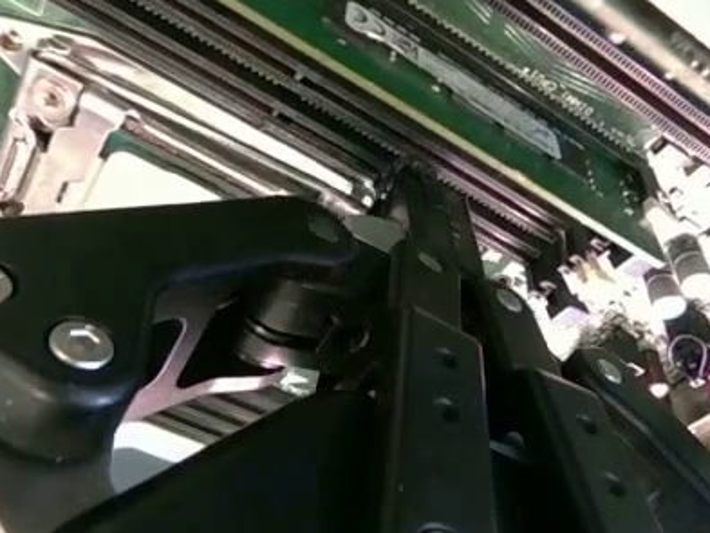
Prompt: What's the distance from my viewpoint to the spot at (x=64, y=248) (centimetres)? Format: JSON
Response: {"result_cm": 9}

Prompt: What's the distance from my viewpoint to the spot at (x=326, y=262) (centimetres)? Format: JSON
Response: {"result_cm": 11}

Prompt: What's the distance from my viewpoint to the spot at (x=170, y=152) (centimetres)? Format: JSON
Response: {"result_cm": 16}

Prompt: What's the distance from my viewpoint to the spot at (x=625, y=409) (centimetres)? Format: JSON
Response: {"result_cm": 11}

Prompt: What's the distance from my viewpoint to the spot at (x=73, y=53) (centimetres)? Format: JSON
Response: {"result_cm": 15}

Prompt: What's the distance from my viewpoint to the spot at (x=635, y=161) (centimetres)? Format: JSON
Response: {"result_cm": 15}

